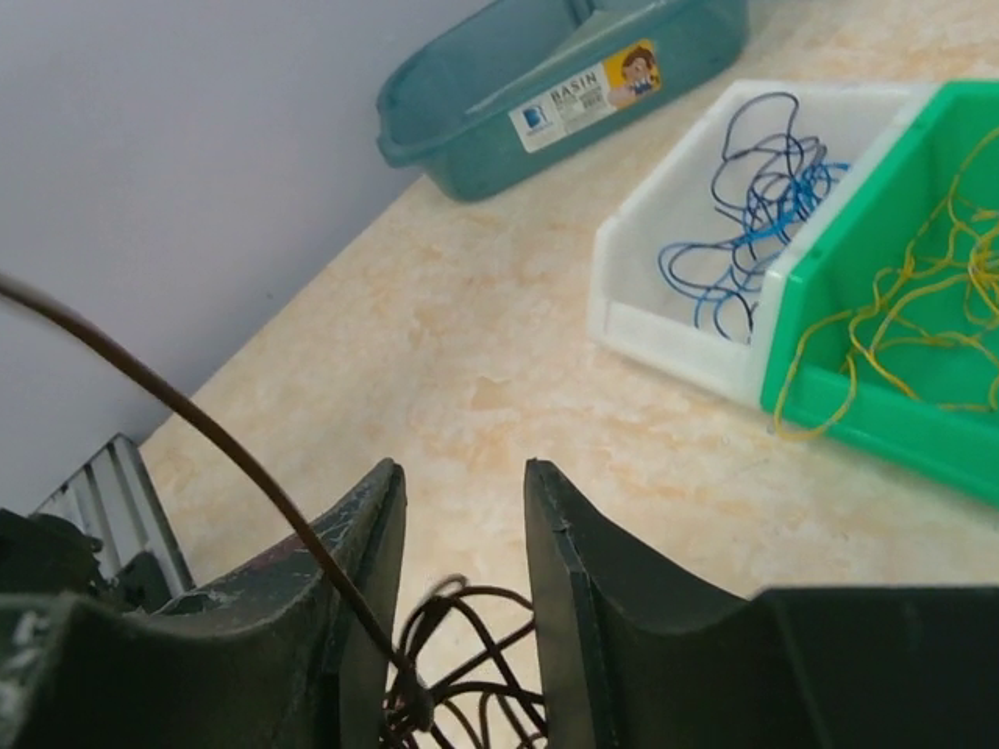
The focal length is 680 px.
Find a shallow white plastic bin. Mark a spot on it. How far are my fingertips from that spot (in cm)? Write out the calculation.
Where the fingertips would meet: at (467, 472), depth ≈ 14.9 cm
Shallow white plastic bin: at (856, 116), depth ≈ 36.2 cm
Ahead = object depth − fingertip depth = 36.2 − 14.9 = 21.3 cm
Right of the fingertips ≈ 20.4 cm
Down from the fingertips ≈ -16.3 cm
Distance = √(ahead² + right² + down²) = √(21.3² + 20.4² + (-16.3)²) = 33.7 cm
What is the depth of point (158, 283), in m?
0.671
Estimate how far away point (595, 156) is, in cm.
59.4
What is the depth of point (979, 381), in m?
0.307
